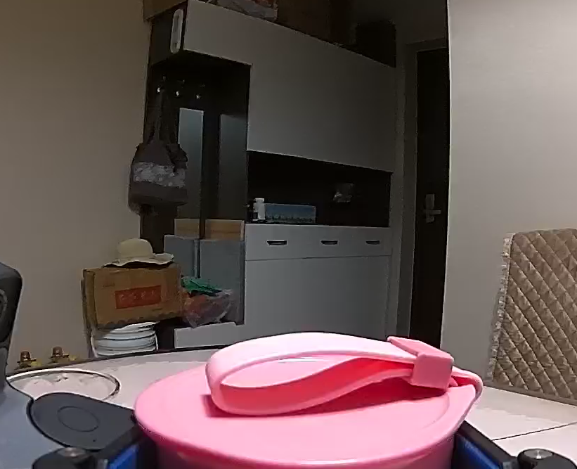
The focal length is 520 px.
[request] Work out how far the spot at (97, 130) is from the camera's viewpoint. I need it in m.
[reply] 2.357 m
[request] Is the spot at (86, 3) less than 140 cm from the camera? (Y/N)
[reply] N
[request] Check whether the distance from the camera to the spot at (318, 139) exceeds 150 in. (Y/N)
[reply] N
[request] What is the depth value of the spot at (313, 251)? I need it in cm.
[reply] 279.8 cm
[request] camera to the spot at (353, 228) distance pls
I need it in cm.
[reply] 301.6 cm
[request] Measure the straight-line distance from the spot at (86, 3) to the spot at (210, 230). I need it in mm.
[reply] 1334 mm
